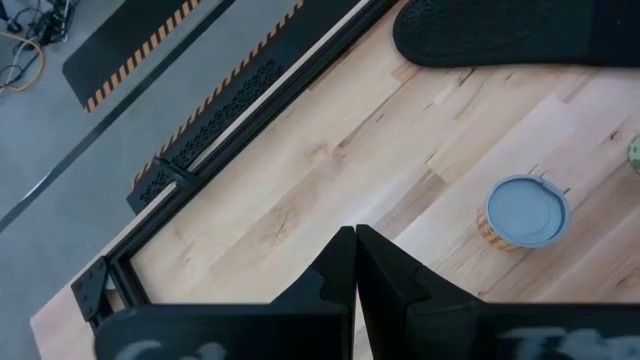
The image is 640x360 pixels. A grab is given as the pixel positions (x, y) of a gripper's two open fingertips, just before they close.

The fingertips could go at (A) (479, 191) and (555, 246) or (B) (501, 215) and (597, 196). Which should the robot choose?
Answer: A

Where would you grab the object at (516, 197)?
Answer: [[486, 180], [551, 254]]

